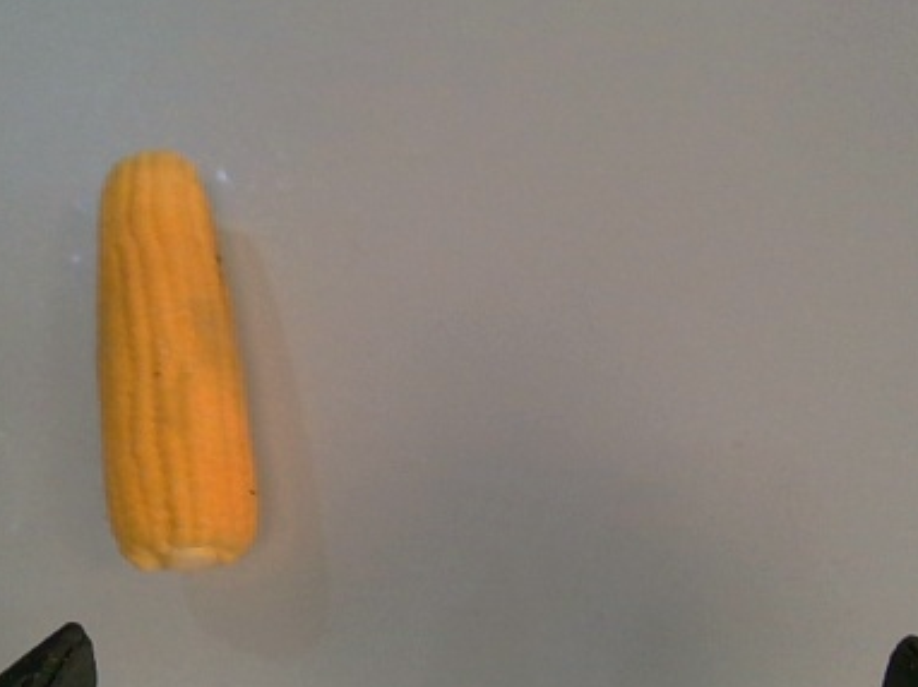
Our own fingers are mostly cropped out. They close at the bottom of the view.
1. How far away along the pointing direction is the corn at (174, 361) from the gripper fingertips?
Estimated 216 mm.
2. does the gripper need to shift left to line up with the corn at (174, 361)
yes
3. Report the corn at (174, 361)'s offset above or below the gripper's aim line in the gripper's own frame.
The gripper should go 65 mm down.
